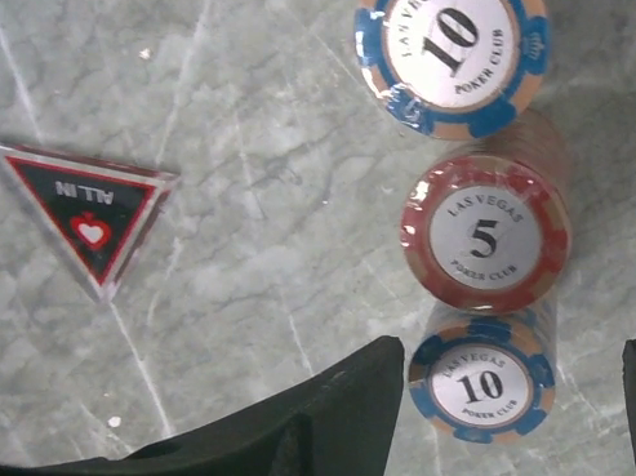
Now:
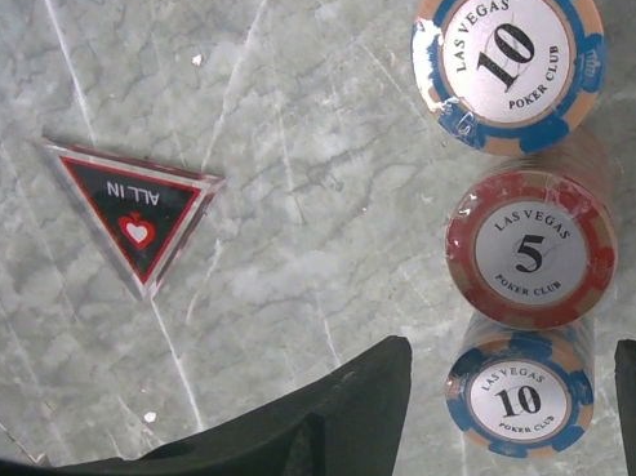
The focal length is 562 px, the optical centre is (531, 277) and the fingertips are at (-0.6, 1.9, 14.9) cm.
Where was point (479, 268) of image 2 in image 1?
[434, 255]
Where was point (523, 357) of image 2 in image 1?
[483, 342]
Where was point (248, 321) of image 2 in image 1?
[211, 320]
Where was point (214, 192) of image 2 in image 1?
[170, 190]
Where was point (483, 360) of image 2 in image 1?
[443, 347]
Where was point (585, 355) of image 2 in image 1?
[545, 339]
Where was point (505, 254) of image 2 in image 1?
[459, 240]
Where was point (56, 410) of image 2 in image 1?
[15, 419]
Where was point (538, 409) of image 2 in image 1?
[500, 394]
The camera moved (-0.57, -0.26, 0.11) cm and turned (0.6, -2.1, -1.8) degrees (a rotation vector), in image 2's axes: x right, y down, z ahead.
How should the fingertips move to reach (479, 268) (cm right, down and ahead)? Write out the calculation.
In image 1: (434, 255)
Lens distortion: small
Corrected for the turn = (434, 255) rotated by (-0.6, 2.1, 1.8) degrees = (456, 258)
Parallax in x = 456 - 479 = -23 px
Pixels from centre = 456 - 531 = -75 px
Depth = (focal length * move right - pixels from centre * move ahead) / parallax = (562 * (-0.57) - (-75) * 0.11) / (-23) = (-320.34 - (-8.25)) / (-23) = -312.09 / (-23) = 13.6 cm
Right of the camera = (x - centre x) * depth / focal length = (479 - 531) * 13.6 / 562 = -1.3 cm
Down from the camera = (y - centre y) * depth / focal length = (268 - 277) * 13.6 / 562 = -0.2 cm
Offset = (right, down, depth) - fingertips = (-1.3, -0.2, 13.6) - (-0.6, 1.9, 14.9) = (-0.7, -2.1, -1.3) cm
Between the fingers? no
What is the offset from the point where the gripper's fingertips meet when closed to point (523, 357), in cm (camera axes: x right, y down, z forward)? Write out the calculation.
In image 1: (483, 342)
Lens distortion: small
Corrected for the turn = (483, 342) rotated by (-0.6, 2.1, 1.8) degrees = (502, 347)
Parallax in x = 502 - 523 = -21 px
Pixels from centre = 502 - 531 = -29 px
Depth = (focal length * move right - pixels from centre * move ahead) / parallax = (562 * (-0.57) - (-29) * 0.11) / (-21) = (-320.34 - (-3.19)) / (-21) = -317.15 / (-21) = 15.1 cm
Right of the camera = (x - centre x) * depth / focal length = (523 - 531) * 15.1 / 562 = -0.2 cm
Down from the camera = (y - centre y) * depth / focal length = (357 - 277) * 15.1 / 562 = 2.1 cm
Offset = (right, down, depth) - fingertips = (-0.2, 2.1, 15.1) - (-0.6, 1.9, 14.9) = (0.4, 0.2, 0.2) cm
Between the fingers? yes
